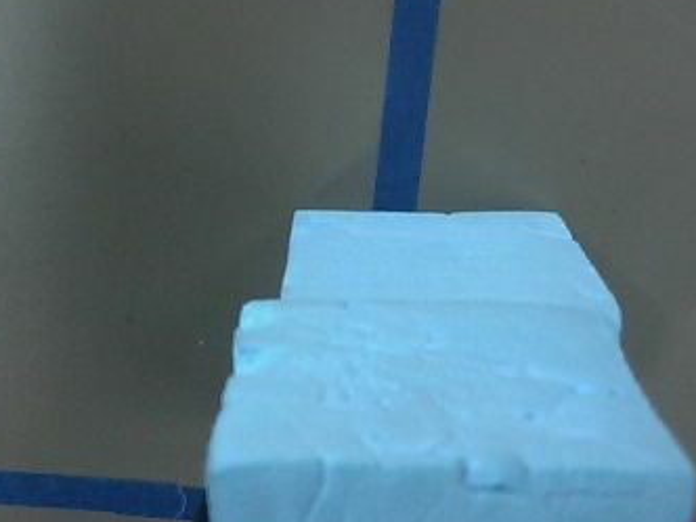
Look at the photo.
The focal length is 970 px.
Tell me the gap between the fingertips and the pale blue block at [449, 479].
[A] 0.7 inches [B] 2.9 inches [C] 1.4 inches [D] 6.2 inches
C
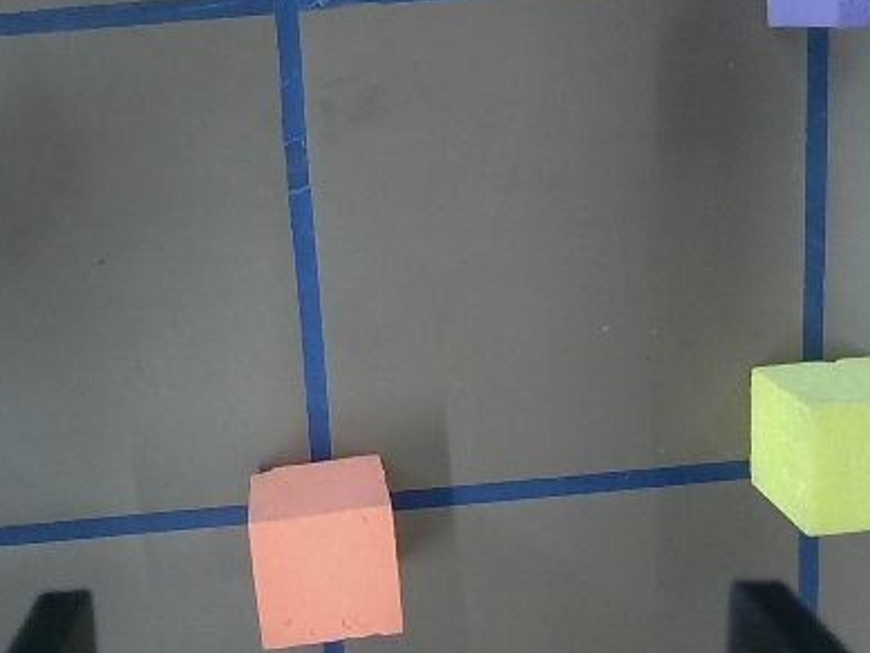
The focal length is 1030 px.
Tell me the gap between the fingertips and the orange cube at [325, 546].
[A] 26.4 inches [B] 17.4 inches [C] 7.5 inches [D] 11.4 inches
D
